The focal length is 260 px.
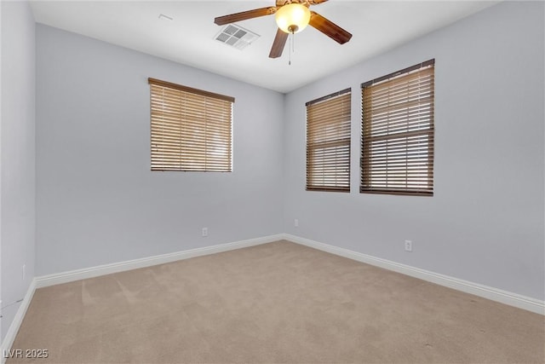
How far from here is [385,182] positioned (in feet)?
10.6

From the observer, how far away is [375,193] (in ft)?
10.9

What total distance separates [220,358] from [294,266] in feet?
5.91

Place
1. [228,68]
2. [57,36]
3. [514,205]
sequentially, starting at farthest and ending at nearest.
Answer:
[228,68] > [57,36] > [514,205]

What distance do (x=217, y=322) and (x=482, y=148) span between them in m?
2.81

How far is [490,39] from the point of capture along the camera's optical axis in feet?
7.78

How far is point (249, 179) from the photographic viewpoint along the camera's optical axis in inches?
168

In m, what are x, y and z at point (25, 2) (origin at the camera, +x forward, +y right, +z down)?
(2.19, -2.10, -1.52)

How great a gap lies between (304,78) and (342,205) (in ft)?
6.68

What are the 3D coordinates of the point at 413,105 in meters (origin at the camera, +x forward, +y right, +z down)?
(2.95, 1.61, -0.88)

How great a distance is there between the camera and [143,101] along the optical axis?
3.20 meters

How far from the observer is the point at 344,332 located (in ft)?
6.03

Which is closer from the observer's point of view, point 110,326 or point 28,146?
point 110,326

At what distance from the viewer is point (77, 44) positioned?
2.80m

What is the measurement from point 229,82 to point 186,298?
10.1 feet

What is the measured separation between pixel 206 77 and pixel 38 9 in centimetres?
182

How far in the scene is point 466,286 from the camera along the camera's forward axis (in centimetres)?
250

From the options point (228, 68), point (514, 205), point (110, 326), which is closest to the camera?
point (110, 326)

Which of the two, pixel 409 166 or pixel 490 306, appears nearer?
pixel 490 306

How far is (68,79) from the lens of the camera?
2734mm

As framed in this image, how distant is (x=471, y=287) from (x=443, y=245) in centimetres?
43

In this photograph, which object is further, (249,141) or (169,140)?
(249,141)

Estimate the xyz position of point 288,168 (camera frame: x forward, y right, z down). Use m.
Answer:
(4.67, 0.29, -0.25)
